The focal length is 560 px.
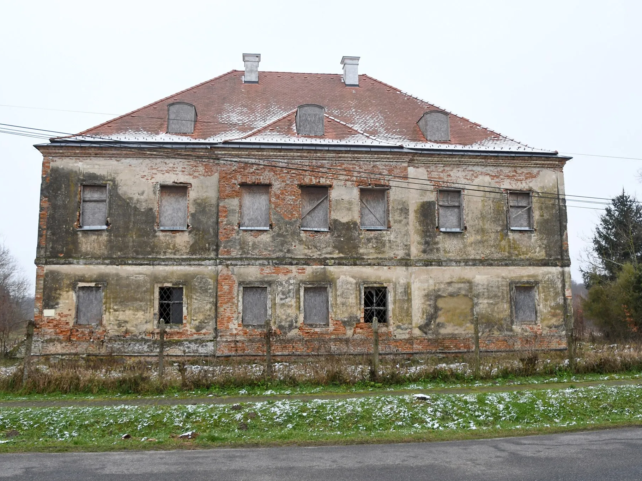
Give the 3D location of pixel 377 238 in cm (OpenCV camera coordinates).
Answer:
(187, -7, 1860)

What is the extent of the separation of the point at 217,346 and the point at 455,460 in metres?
11.7

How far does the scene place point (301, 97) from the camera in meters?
21.9

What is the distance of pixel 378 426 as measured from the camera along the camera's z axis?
9.08m

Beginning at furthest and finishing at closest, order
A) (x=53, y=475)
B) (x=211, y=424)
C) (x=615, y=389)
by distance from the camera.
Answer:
(x=615, y=389) > (x=211, y=424) > (x=53, y=475)

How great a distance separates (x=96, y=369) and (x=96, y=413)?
4.47m

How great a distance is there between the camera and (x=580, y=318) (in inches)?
1081

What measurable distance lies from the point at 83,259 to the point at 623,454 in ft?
52.1

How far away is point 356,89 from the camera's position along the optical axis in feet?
75.1

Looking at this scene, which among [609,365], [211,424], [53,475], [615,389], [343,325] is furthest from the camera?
[343,325]

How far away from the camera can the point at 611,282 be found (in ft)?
91.3

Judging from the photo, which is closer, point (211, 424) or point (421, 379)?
point (211, 424)

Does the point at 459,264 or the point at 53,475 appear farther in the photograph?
the point at 459,264

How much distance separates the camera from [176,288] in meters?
18.1

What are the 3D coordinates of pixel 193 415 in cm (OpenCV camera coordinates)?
(-213, 294, 944)

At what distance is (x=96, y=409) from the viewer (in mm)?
9933

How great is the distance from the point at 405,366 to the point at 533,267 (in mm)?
8022

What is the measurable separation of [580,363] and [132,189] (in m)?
14.1

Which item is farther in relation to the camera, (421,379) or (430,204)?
(430,204)

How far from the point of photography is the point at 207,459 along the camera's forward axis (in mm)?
7267

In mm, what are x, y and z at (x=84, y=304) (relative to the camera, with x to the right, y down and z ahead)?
(-7517, 2031, 17871)

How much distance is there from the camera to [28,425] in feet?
30.0

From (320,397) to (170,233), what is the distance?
9227mm
